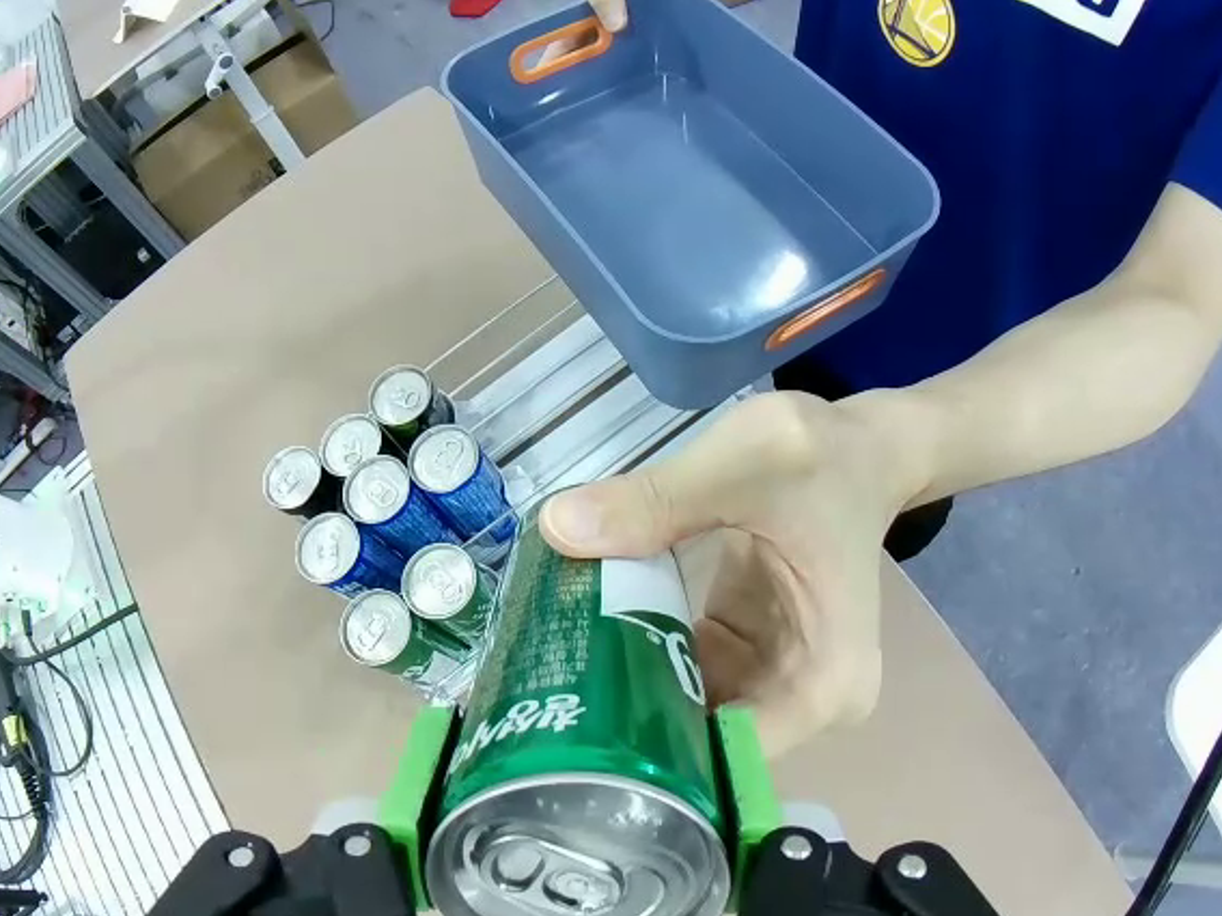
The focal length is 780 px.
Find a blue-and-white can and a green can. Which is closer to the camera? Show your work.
Blue-and-white can: at (382, 498), depth ≈ 53.2 cm
Green can: at (574, 850), depth ≈ 11.6 cm
Comparison: 11.6 < 53.2
Closer: green can
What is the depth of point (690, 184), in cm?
48.4
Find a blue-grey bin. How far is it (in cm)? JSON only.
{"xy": [727, 214], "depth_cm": 47.4}
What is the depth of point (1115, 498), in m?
1.43
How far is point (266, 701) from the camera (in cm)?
65.4
